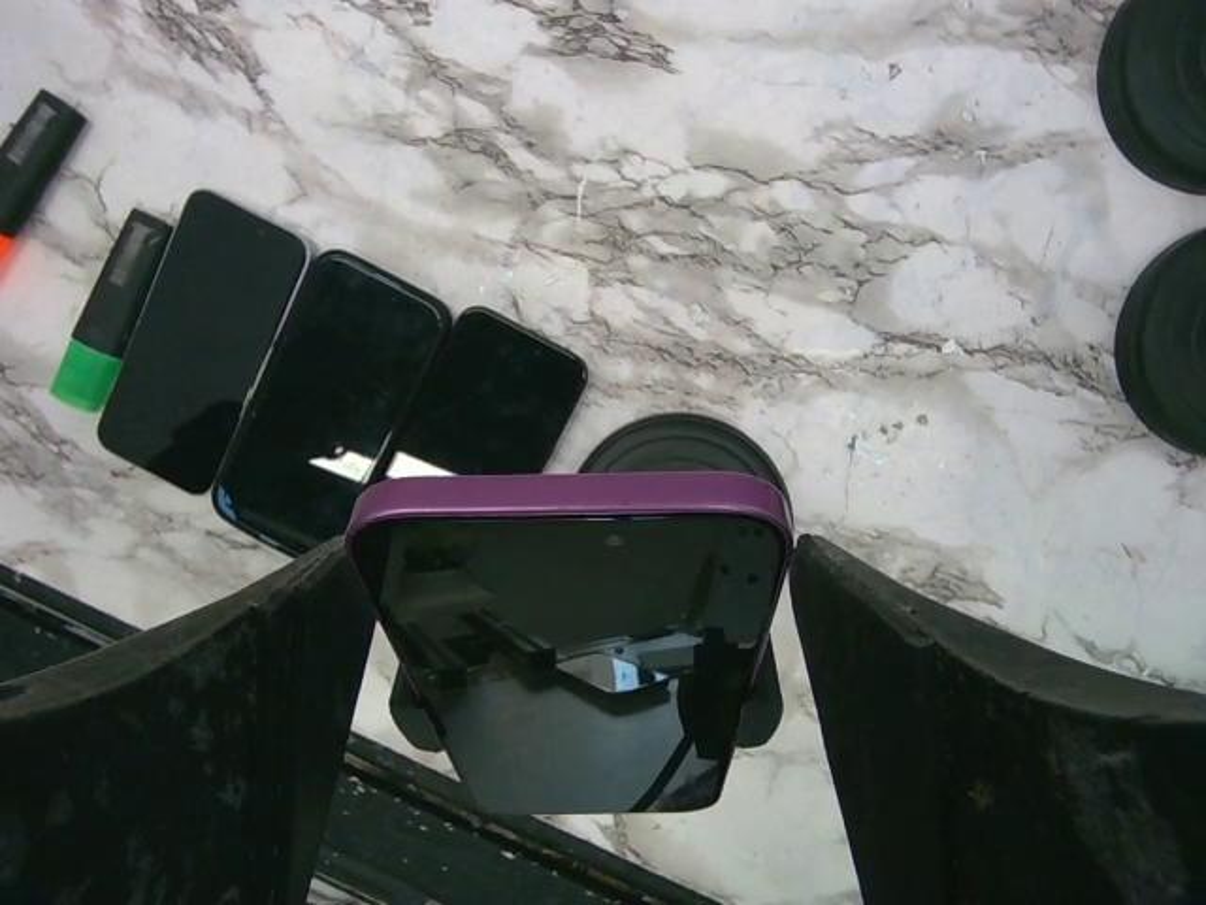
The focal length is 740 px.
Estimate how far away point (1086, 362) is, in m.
0.354
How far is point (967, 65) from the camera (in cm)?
34.5
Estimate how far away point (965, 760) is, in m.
0.076
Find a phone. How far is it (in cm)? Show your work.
Position in the image: (232, 268)
Edge pixels: (145, 466), (253, 215)
Span in pixels = sqrt((253 - 145)**2 + (466 - 215)**2) = 273 px
Actual span ~ 14.2 cm
Distance from the camera = focal length * actual span / span in pixels = 740 * 14.2 / 273 = 38.5 cm
